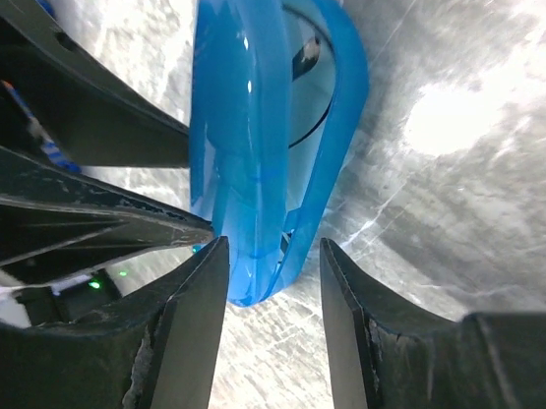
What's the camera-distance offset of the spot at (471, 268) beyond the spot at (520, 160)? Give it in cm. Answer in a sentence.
Along the optical axis, the spot at (471, 268) is offset behind the spot at (520, 160) by 2.2 cm.
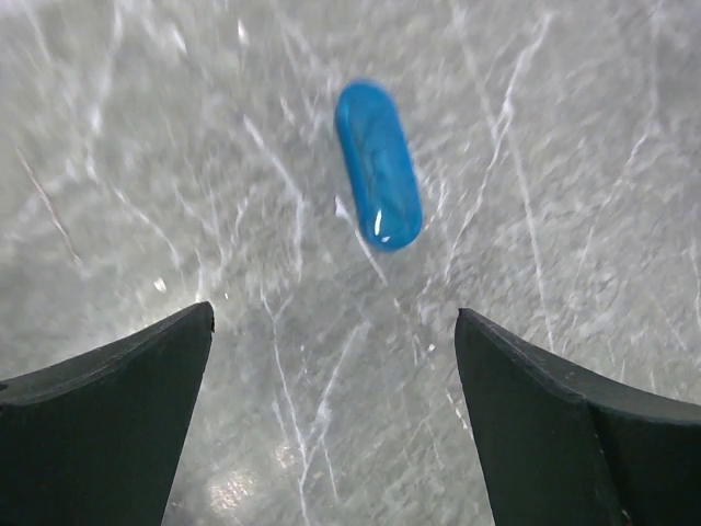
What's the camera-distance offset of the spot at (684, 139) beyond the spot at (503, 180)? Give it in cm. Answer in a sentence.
Along the optical axis, the spot at (684, 139) is offset behind the spot at (503, 180) by 7.8 cm.
